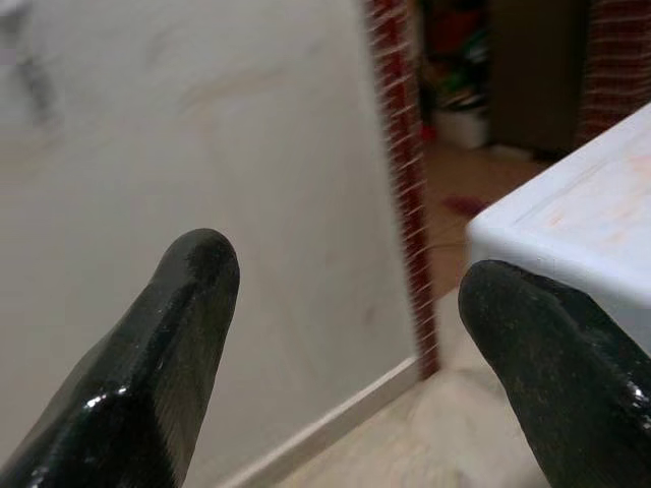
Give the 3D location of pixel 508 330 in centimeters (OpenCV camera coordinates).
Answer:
(3.8, 1.9, 8.6)

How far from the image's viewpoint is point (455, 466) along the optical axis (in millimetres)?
843

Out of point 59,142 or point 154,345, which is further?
point 59,142

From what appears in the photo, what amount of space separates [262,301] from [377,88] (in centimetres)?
43.3

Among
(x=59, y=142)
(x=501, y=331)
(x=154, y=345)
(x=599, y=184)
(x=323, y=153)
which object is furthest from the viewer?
(x=323, y=153)

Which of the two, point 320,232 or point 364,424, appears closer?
point 320,232

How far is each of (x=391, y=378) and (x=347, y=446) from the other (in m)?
0.181

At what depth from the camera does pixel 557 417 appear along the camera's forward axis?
7.1cm

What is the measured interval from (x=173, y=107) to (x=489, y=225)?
0.446 metres

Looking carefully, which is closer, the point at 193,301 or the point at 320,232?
the point at 193,301

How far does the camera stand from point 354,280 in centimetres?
83.6

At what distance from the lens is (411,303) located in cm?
91.2

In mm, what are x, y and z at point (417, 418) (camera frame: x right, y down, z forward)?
(208, 413, 949)

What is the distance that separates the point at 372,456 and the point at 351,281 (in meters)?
0.400

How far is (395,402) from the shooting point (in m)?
0.998

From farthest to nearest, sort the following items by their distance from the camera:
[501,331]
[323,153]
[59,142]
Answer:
[323,153], [59,142], [501,331]

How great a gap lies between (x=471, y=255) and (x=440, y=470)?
2.304 ft

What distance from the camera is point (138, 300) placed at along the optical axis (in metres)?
0.072

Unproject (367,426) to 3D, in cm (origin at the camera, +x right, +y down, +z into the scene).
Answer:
(9.3, 43.6, 96.0)

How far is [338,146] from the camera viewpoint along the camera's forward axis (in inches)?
29.51

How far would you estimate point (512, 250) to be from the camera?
289 mm

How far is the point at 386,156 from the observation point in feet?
2.566

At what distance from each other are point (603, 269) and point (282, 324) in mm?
612
